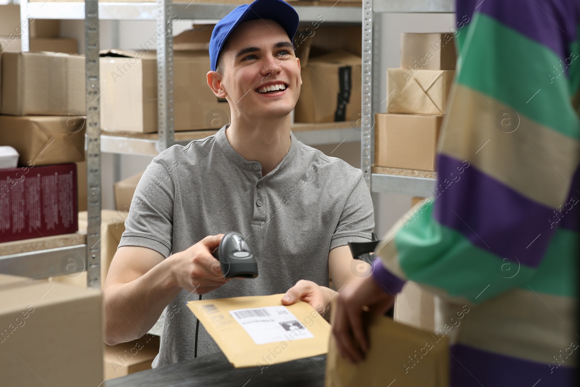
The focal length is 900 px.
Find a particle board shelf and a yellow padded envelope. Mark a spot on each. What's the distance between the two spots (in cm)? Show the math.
Particle board shelf: at (186, 137), depth ≈ 266.7 cm
Yellow padded envelope: at (262, 329), depth ≈ 152.3 cm
Offset across the image ≈ 47.3 cm
Depth offset = 266.7 − 152.3 = 114.4 cm
Straight-line distance = √(offset across the image² + depth offset²) = √(47.3² + 114.4²) = 123.8 cm
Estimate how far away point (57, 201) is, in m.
2.077
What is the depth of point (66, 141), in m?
2.071
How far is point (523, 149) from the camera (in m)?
1.197
